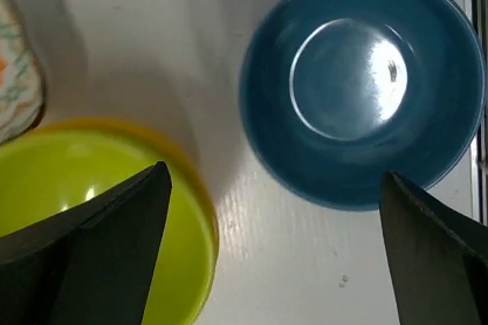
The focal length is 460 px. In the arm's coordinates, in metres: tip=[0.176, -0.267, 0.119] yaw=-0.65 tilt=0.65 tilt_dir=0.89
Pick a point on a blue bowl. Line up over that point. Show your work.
Blue bowl: pixel (362, 82)
Spot straight below the gripper: (277, 121)
Error right in the picture ≈ 0.046 m
Error up in the picture ≈ 0.017 m
Picture right, in the arm's axes = (cos(yaw), sin(yaw)) = (cos(-0.65), sin(-0.65)) = (0.796, -0.605)
Picture up, in the arm's axes = (-sin(yaw), cos(yaw)) = (0.605, 0.796)
Move = error right × picture right + error up × picture up = 0.046 × (0.796, -0.605) + 0.017 × (0.605, 0.796) = (0.047, -0.014) m
Goal = tip + move = (0.176, -0.267) + (0.047, -0.014) = (0.223, -0.281) m
Length of the move = √(0.047² + (-0.014)²) = 0.049 m
Lined up before moving (within 0.02 m)? 0.049 ≥ 0.02, so no
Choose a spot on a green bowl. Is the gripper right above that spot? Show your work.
Green bowl: pixel (42, 174)
Spot straight below the gripper: (277, 121)
Error right in the picture ≈ -0.108 m
Error up in the picture ≈ -0.021 m
Picture right, in the arm's axes = (cos(yaw), sin(yaw)) = (cos(-0.65), sin(-0.65)) = (0.796, -0.605)
Picture up, in the arm's axes = (-sin(yaw), cos(yaw)) = (0.605, 0.796)
Move = error right × picture right + error up × picture up = -0.108 × (0.796, -0.605) + (-0.021) × (0.605, 0.796) = (-0.099, 0.049) m
Goal = tip + move = (0.176, -0.267) + (-0.099, 0.049) = (0.077, -0.218) m
Length of the move = √((-0.099)² + 0.049²) = 0.110 m
Lined up (within 0.02 m)? 0.110 ≥ 0.02, so no
